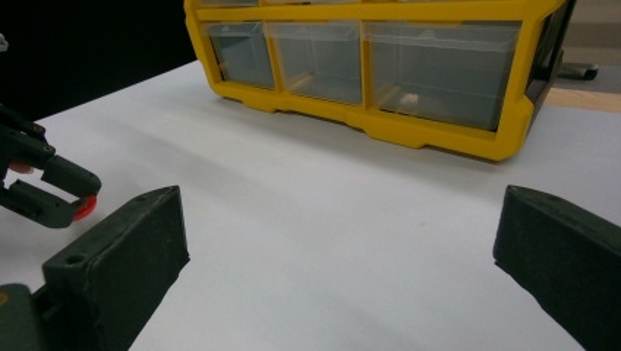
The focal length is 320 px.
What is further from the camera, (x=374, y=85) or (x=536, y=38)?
(x=374, y=85)

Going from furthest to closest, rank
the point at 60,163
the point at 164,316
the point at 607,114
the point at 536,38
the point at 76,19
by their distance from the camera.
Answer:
the point at 76,19 > the point at 607,114 > the point at 60,163 > the point at 536,38 > the point at 164,316

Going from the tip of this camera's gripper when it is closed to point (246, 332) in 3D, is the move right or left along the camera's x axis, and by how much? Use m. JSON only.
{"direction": "left", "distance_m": 0.042}

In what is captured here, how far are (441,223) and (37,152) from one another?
29.8cm

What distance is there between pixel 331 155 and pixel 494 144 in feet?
0.438

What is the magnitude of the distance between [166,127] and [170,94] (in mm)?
137

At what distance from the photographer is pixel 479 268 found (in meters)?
0.180

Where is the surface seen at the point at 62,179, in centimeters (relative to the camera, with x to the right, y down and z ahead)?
(-19.2, 0.3, 24.5)

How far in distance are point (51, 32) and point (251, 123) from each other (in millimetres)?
802

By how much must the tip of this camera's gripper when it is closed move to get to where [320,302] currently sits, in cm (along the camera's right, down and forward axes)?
(-0.3, 6.4, 6.5)

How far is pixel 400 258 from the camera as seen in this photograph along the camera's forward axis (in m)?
0.194

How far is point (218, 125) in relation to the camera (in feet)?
1.294

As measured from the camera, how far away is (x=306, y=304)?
178 millimetres

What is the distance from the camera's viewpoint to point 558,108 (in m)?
0.311

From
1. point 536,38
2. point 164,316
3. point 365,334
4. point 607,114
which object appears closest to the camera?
point 365,334

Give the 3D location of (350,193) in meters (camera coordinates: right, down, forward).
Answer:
(0.032, 0.015, 0.251)

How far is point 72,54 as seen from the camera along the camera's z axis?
2.839 feet

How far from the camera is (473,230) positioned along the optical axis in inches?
8.03

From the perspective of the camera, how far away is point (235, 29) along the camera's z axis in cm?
36.6

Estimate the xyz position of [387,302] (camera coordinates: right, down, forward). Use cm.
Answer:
(4.2, 6.9, 17.2)

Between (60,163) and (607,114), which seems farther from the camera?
(607,114)

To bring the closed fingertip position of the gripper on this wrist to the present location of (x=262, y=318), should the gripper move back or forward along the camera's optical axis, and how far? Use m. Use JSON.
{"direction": "forward", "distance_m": 0.063}

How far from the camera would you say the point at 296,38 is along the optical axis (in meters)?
0.327

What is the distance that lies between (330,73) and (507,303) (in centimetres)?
24.9

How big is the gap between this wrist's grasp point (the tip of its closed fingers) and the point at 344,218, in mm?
120

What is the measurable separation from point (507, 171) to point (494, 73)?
0.076 metres

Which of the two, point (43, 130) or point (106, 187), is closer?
point (43, 130)
